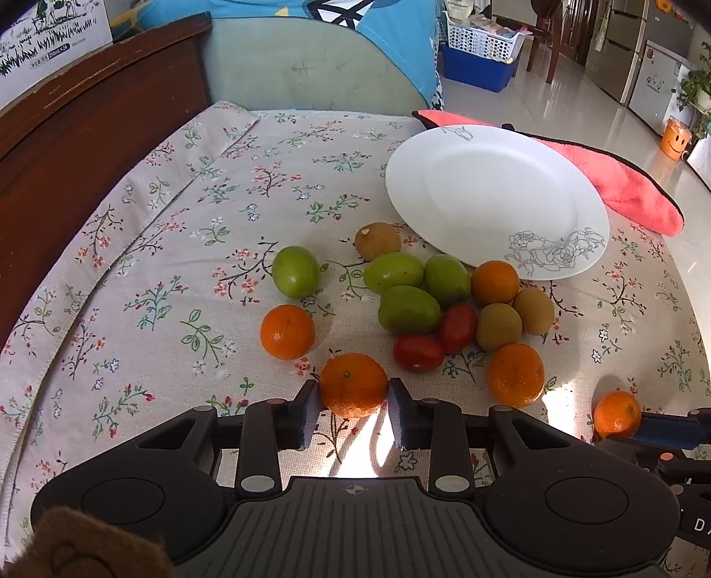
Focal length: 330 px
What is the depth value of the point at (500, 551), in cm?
4.0 cm
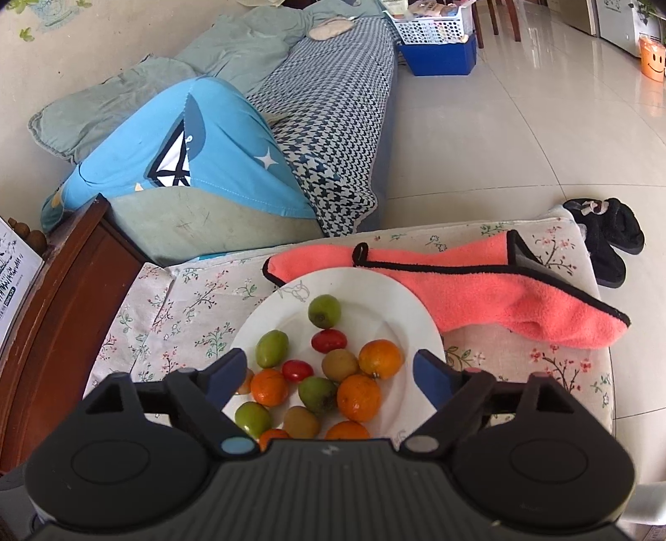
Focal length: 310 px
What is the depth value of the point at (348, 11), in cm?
122.3 cm
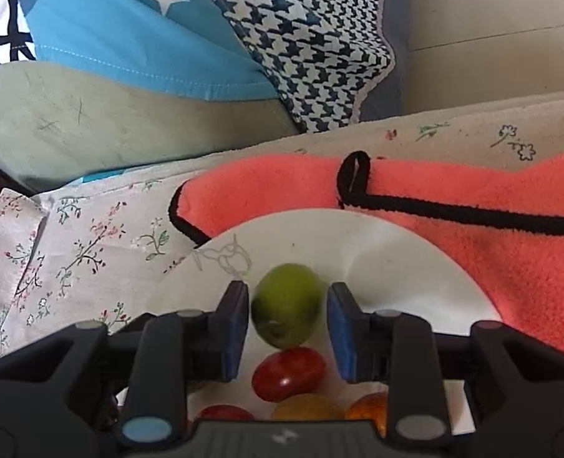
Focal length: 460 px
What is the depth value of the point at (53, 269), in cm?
35.8 cm
